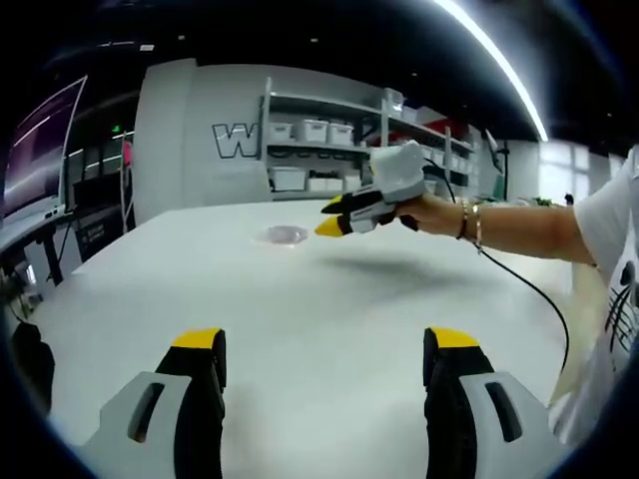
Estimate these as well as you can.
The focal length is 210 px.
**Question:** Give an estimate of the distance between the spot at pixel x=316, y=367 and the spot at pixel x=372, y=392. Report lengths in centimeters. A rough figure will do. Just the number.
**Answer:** 5

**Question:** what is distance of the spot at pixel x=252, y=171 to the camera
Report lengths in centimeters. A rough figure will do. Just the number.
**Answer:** 134

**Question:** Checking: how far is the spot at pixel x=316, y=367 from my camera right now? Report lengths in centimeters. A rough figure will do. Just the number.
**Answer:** 14

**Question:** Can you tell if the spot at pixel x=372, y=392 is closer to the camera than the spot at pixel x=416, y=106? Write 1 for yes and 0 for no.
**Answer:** 1

